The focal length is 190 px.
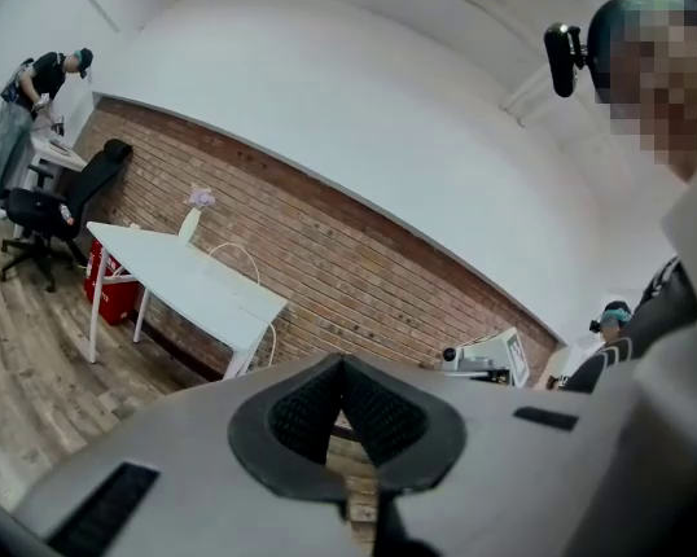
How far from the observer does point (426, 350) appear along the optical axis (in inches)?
48.75

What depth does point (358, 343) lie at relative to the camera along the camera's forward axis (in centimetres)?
116.3

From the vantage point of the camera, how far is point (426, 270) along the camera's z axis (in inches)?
46.36

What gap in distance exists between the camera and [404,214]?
3.208 ft

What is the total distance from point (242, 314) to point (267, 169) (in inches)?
33.49

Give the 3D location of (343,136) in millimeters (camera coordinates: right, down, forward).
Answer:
(-19, -760, 892)

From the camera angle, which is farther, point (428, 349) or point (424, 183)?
point (428, 349)

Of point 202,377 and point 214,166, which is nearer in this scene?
point 214,166

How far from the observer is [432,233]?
1008mm

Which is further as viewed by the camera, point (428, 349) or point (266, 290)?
point (428, 349)

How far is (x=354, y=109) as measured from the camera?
87.9 centimetres

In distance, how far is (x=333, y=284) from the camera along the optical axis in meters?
1.107

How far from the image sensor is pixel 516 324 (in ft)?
4.404

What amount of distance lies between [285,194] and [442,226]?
0.906m

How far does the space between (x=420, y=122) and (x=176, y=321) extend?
199.1 centimetres

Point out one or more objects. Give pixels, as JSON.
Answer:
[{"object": "red box", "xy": [114, 288]}]

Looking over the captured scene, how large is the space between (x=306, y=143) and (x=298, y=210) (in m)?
0.373

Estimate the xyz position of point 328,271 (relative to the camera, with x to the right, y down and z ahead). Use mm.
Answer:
(-113, -39, 1096)
